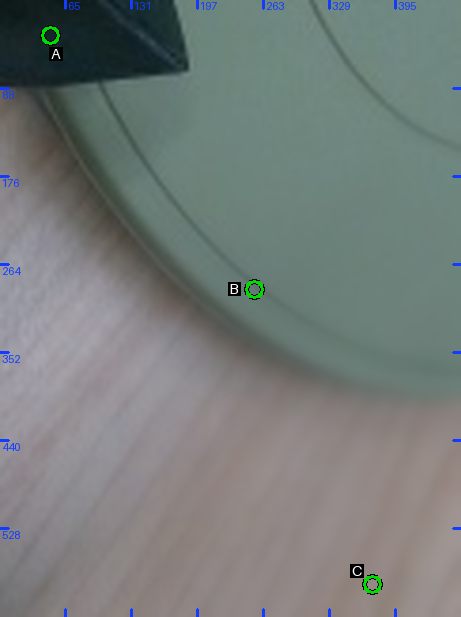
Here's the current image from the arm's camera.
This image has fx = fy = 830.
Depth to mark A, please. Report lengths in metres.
0.078 meters.
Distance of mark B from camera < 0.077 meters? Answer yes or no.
No.
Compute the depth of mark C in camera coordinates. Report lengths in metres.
0.150 meters.
